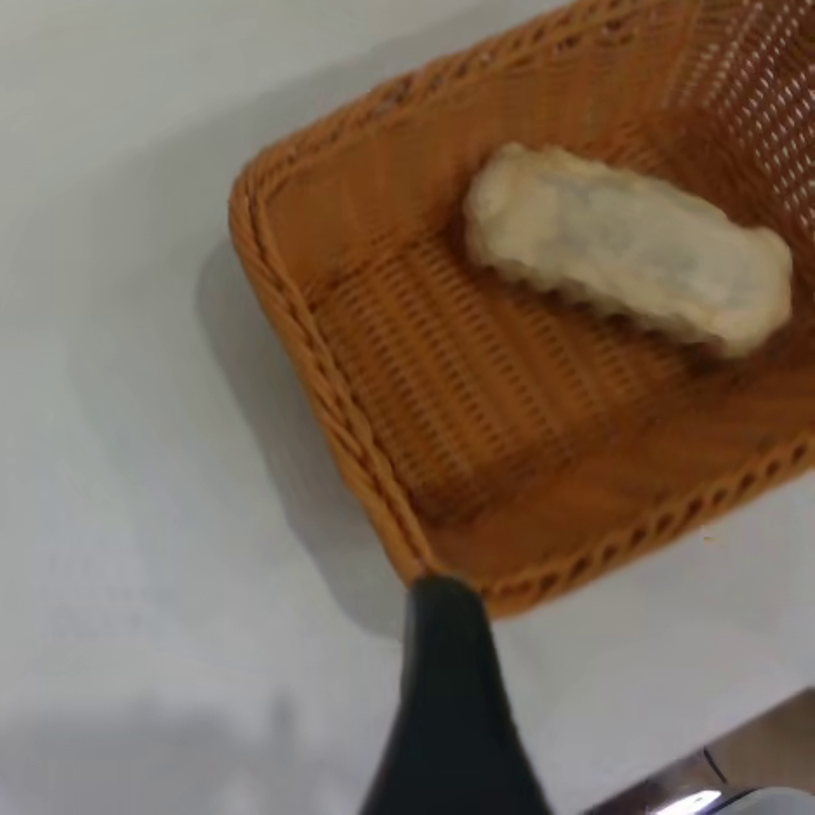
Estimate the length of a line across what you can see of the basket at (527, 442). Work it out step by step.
Actual span ≈ 20.9 cm
Opposite edges: (488, 40), (713, 516)
Span in the image = √((713 - 488)² + (516 - 40)²) = 526 px
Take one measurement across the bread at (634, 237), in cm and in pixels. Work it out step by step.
Actual span ≈ 6.3 cm
Opposite edges: (608, 312), (655, 179)
Span in the image = √((655 - 608)² + (312 - 179)²) = 141 px
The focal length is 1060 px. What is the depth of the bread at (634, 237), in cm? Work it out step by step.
Distance = focal length · actual span / span in the image = 1060 · 6.3 / 141 = 47.4 cm
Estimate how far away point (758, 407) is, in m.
0.45
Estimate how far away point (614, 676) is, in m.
0.10
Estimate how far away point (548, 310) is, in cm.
48.8
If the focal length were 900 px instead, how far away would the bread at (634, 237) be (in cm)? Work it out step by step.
Distance = focal length · actual span / span in the image = 900 · 6.3 / 141 = 40.2 cm
